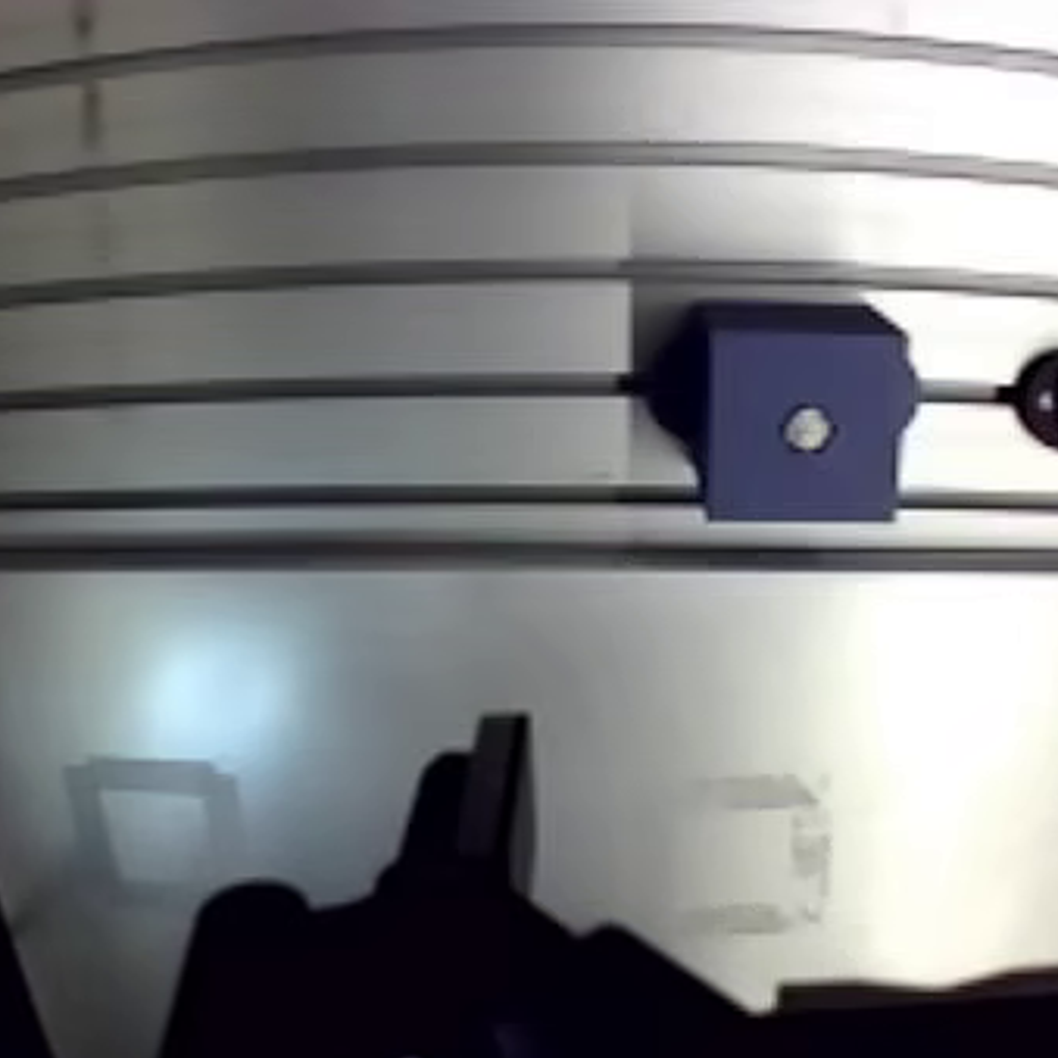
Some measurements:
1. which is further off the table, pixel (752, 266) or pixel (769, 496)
pixel (769, 496)
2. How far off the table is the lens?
about 50.4 cm
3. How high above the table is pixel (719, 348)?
about 6.7 cm
